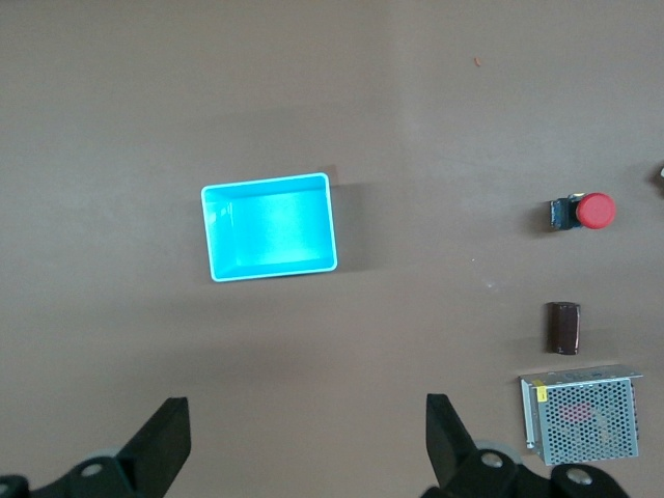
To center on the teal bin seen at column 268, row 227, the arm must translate left.
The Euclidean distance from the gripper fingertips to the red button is 0.402 m.
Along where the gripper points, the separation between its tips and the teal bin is 0.361 m.
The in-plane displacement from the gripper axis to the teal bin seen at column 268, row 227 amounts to 0.077 m to the left and 0.064 m up.
